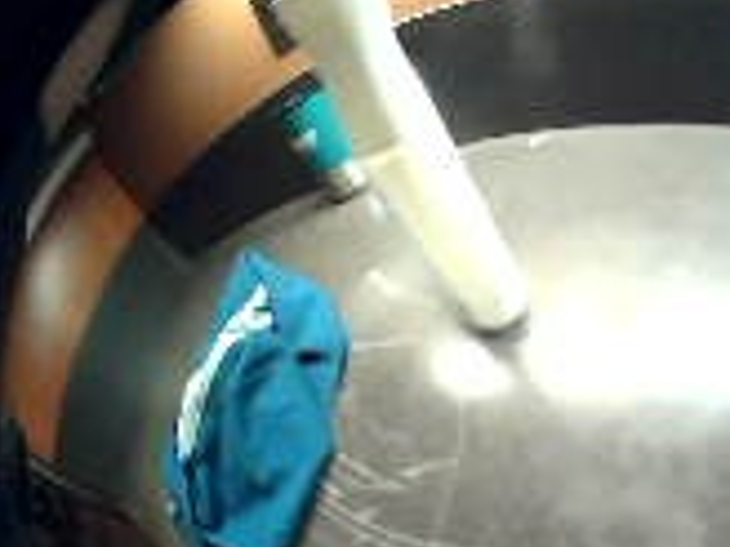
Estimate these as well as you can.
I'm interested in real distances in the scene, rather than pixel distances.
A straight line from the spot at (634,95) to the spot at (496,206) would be 24 centimetres long.
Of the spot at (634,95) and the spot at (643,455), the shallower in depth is the spot at (643,455).
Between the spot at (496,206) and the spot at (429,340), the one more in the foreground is the spot at (429,340).
